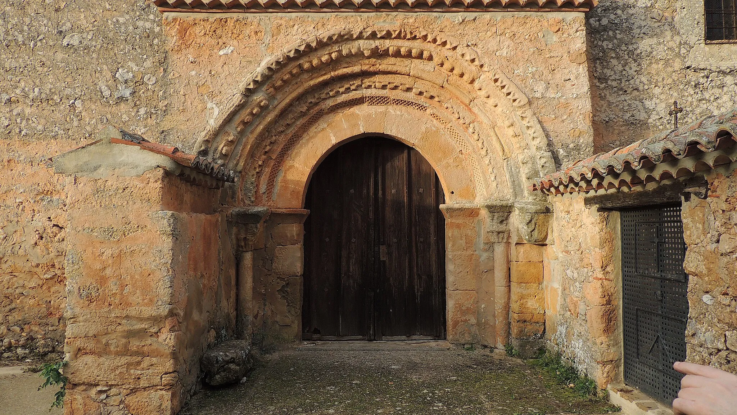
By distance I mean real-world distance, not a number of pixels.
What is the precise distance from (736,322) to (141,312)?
3557 mm

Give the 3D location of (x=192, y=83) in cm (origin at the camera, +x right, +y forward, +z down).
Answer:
(-176, 427, -123)

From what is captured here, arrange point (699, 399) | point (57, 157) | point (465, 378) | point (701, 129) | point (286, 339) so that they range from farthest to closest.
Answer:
point (286, 339)
point (465, 378)
point (57, 157)
point (701, 129)
point (699, 399)

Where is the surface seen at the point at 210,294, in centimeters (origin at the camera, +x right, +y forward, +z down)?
(-139, 376, 77)

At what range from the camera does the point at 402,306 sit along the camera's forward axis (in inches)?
197

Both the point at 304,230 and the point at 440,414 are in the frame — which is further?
the point at 304,230

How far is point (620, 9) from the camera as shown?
469cm

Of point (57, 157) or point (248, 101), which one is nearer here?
point (57, 157)

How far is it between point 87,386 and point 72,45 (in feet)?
11.1

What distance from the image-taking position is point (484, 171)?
15.0ft

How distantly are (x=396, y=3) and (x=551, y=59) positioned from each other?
165 cm

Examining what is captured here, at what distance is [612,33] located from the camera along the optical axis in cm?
468

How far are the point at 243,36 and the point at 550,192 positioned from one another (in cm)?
336

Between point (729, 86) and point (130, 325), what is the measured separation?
20.2 ft

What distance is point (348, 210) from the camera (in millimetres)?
5051

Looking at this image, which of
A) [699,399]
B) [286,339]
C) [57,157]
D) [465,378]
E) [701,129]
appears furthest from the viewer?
[286,339]

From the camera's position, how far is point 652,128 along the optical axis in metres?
4.61

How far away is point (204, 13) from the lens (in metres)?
4.31

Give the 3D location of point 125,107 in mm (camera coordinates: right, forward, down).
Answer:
(-2447, 4293, -1004)

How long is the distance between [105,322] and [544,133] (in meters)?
4.04

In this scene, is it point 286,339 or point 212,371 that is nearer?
point 212,371

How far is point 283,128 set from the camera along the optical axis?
4566 mm

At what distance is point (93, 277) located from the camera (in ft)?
9.87
